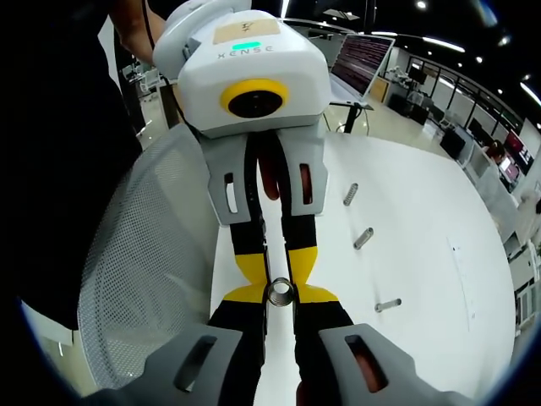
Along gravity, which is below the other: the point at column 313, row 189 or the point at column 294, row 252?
the point at column 294, row 252

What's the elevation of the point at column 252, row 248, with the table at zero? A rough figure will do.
17 cm

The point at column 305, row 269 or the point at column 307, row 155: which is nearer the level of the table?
the point at column 305, row 269

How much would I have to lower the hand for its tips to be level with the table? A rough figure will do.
14 cm

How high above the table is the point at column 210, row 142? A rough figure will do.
22 cm

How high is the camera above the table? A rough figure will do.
28 cm

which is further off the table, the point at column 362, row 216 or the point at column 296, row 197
the point at column 296, row 197

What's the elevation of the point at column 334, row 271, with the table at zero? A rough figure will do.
0 cm

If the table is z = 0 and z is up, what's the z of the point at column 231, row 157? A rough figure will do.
21 cm

